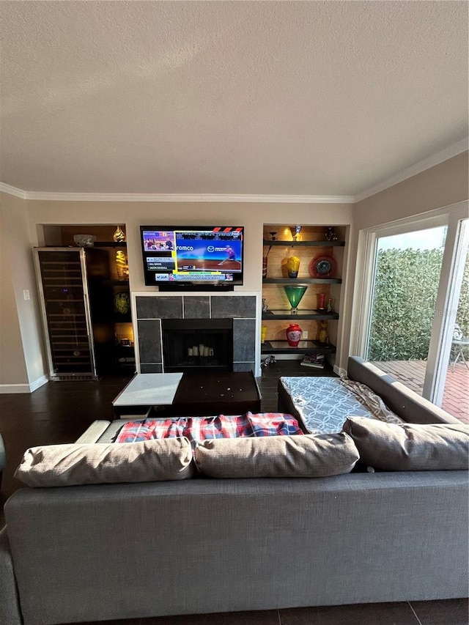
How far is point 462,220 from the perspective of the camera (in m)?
2.00

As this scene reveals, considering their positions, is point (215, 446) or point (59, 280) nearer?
point (215, 446)

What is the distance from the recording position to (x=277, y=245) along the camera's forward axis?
3.98 meters

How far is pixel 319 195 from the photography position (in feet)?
11.3

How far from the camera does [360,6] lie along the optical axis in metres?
0.92

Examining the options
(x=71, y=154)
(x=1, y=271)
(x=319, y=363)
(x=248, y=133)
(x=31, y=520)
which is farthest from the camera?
(x=319, y=363)

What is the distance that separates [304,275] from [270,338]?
1.14 meters

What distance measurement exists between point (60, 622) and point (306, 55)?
8.48 feet

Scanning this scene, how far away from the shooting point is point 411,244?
104 inches

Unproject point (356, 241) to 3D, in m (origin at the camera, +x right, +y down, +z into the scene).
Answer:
(1.61, -0.94, 3.46)

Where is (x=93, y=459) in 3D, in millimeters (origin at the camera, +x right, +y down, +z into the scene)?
(-548, 572, 1016)

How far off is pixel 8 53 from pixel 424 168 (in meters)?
2.86

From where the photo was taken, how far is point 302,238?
4.06 m

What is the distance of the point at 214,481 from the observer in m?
1.04

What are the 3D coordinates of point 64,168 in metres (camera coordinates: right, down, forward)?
(-1.60, -1.36, 2.46)

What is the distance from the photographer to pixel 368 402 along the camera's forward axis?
6.79 ft

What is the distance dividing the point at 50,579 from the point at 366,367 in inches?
94.8

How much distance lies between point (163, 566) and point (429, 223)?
3019 millimetres

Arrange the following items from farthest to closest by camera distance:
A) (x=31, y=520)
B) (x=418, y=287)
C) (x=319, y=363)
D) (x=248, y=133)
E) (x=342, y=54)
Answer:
(x=319, y=363)
(x=418, y=287)
(x=248, y=133)
(x=342, y=54)
(x=31, y=520)

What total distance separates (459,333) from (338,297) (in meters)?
1.87

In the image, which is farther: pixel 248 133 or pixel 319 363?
pixel 319 363

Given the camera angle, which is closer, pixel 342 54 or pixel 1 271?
pixel 342 54

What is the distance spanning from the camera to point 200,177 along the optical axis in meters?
2.73
